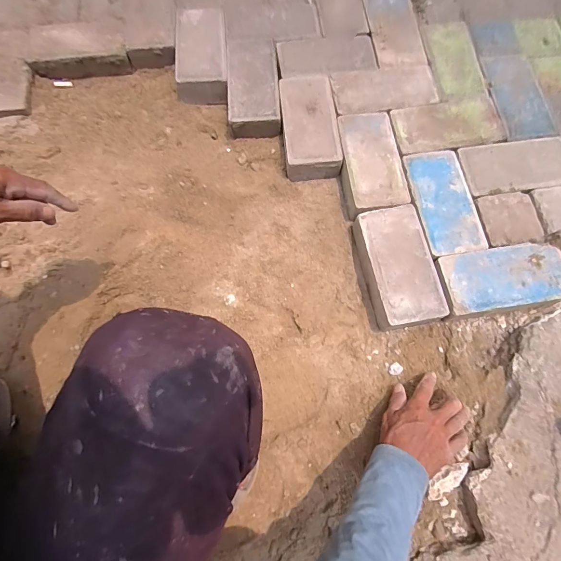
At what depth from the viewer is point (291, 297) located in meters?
0.603

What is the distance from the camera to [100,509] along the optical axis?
182 mm

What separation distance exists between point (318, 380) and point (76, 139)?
695mm

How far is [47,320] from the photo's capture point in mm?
589

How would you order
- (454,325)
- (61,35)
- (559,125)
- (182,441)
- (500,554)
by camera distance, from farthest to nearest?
(61,35) > (559,125) > (454,325) > (500,554) > (182,441)

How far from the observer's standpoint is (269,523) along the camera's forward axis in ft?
1.632

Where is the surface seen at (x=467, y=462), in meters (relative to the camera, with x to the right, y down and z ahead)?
(0.295, 0.287, 0.508)

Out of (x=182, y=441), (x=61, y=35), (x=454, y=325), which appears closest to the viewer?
(x=182, y=441)

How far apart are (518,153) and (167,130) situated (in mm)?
708

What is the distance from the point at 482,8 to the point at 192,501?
1.103m

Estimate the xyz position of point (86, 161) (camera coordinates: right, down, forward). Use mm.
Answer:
(-400, -245, 688)

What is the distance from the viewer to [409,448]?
1.440 feet

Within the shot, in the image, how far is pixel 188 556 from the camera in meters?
0.218

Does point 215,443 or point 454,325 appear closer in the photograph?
point 215,443

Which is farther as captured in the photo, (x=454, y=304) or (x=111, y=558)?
(x=454, y=304)

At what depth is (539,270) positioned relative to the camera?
552 mm

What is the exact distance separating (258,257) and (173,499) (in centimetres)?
47.6

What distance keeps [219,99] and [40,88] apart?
393 millimetres

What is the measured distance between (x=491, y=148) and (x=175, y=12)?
0.732m

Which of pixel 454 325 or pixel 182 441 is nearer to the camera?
pixel 182 441

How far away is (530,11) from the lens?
2.564ft

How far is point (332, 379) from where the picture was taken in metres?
0.563

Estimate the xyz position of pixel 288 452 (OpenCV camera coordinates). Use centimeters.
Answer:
(1.4, 27.7, 52.4)
